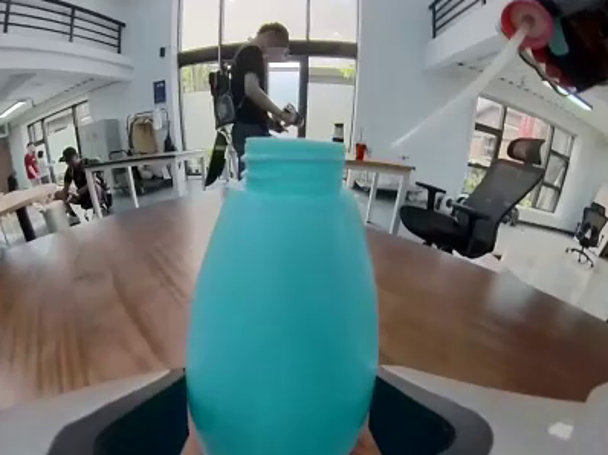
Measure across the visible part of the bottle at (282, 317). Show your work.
True span ≈ 5.7 cm
Endpoints: (192, 312), (377, 323)
Span in the image = √((377 − 192)² + (323 − 312)²) = 185 px
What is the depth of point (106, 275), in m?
0.248
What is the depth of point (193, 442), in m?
0.105
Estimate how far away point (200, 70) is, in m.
3.671
